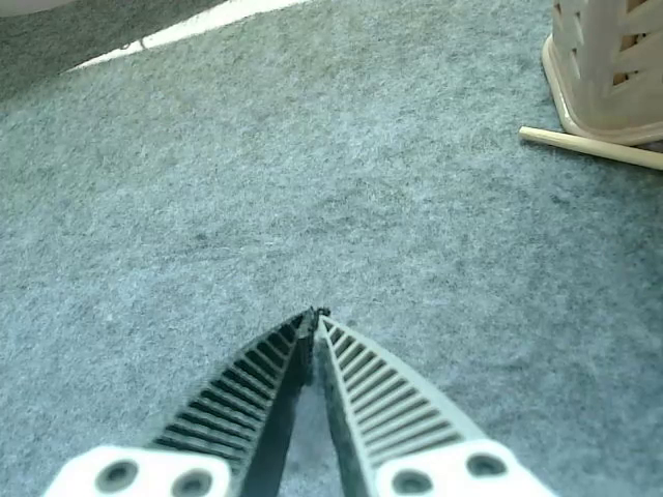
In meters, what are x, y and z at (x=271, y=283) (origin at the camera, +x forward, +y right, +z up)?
(0.211, -0.027, -0.015)

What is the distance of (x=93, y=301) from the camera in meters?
0.247

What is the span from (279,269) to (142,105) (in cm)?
18.2

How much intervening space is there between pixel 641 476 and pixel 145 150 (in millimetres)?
289

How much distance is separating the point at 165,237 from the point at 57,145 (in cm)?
14.9

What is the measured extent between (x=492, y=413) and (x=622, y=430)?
37mm

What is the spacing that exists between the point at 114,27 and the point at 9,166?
14.2 centimetres

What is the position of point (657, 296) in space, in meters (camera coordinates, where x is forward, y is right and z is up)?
(0.155, 0.108, -0.016)

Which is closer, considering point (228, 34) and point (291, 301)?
point (291, 301)

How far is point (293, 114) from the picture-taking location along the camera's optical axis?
25.9 centimetres

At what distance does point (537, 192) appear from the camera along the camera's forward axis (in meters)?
0.187

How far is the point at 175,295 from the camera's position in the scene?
22.9 centimetres

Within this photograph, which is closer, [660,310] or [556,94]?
[660,310]

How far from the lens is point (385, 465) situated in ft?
0.225

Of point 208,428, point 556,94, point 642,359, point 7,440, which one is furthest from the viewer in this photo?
point 7,440

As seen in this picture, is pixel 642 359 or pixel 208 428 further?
pixel 642 359

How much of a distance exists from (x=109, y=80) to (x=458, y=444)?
0.368m

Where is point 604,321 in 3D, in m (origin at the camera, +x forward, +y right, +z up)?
(0.157, 0.091, -0.024)

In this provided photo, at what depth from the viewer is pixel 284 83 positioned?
27.5 cm

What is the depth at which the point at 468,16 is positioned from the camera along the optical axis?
248mm

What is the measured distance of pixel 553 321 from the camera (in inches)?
6.39

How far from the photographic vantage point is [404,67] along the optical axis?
246mm

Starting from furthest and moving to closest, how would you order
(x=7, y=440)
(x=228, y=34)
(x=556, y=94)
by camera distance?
1. (x=228, y=34)
2. (x=7, y=440)
3. (x=556, y=94)
